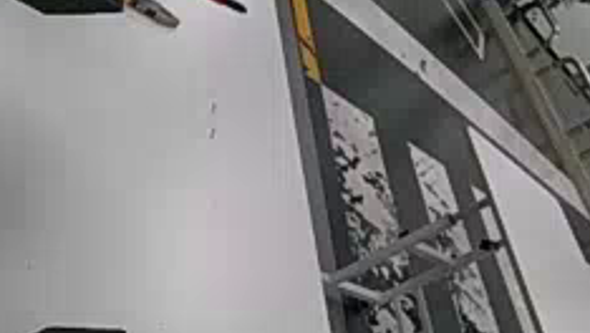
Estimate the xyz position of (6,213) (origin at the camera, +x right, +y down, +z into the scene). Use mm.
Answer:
(-196, 32, 384)

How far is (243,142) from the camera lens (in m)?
0.625

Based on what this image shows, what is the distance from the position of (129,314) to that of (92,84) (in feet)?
0.699

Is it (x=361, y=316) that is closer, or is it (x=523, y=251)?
(x=523, y=251)

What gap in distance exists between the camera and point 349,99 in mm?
2761

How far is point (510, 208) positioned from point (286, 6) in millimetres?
1858

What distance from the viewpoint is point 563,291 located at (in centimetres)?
126.1

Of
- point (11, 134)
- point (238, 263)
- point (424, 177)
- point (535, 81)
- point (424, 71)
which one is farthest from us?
point (535, 81)

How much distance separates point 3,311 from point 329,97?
2.323 metres

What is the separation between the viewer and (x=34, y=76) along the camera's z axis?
1.512 ft

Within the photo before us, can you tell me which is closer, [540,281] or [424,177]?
[540,281]

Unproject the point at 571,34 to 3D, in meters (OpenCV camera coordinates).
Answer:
(4.945, -2.372, 9.485)

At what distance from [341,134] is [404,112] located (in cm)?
89.8

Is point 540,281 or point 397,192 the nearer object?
point 540,281

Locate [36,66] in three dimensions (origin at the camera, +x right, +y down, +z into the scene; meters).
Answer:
(-0.214, -0.083, 0.467)

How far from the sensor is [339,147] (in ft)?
7.949

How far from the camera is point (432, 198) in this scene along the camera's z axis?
2914 mm

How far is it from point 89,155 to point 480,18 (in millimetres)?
7399

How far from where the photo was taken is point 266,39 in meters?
0.792

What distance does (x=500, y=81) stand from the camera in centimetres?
600.1

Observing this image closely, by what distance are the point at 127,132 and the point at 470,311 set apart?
2.414 metres

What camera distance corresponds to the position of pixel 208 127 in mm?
593

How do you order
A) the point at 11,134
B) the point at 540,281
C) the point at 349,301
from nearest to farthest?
the point at 11,134 < the point at 540,281 < the point at 349,301
